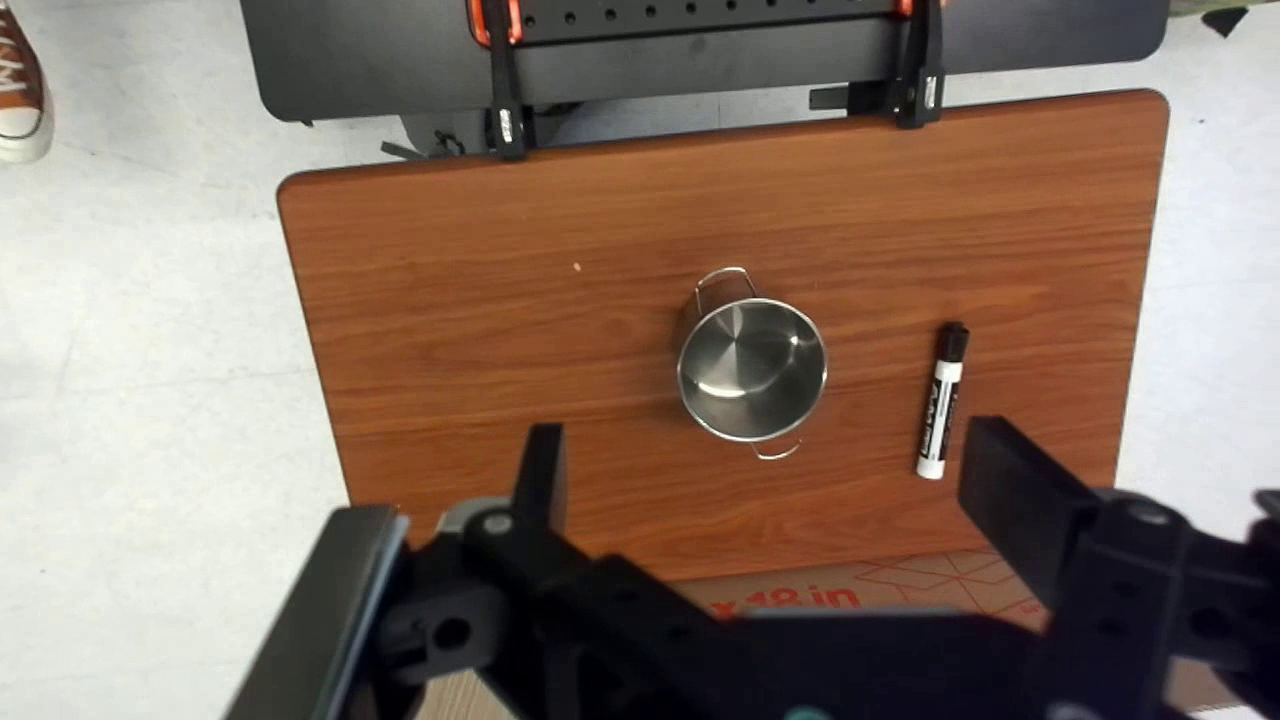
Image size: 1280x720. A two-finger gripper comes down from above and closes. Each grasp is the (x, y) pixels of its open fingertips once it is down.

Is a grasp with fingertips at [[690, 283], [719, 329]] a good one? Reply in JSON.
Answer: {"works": true}

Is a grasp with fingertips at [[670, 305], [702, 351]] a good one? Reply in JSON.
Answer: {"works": true}

